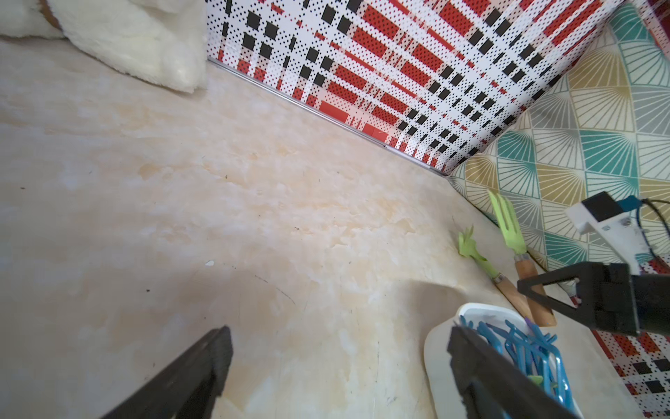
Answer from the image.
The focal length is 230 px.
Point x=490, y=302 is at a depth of 40.0 centimetres.
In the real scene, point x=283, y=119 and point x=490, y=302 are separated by 45.5 centimetres, point to point.
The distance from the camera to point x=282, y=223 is 27.9 centimetres.
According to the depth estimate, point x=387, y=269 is 32.2 centimetres from the camera.
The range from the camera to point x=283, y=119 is 39.8 centimetres.
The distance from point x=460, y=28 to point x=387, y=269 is 42.7 centimetres.
